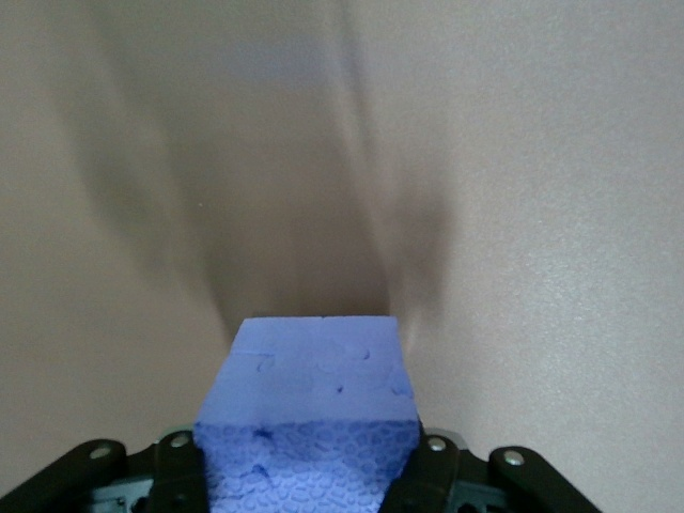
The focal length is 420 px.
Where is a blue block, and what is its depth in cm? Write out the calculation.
Location: (307, 426)
Opposite edges: (199, 414), (417, 414)
Size in pixels = 417 − 199 = 218 px
True size ≈ 5.7 cm
Distance from the camera = focal length × true size / size in pixels = 420 × 5.7 / 218 = 11.0 cm
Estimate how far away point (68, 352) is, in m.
0.207
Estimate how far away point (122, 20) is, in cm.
14.6
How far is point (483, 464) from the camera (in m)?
0.113
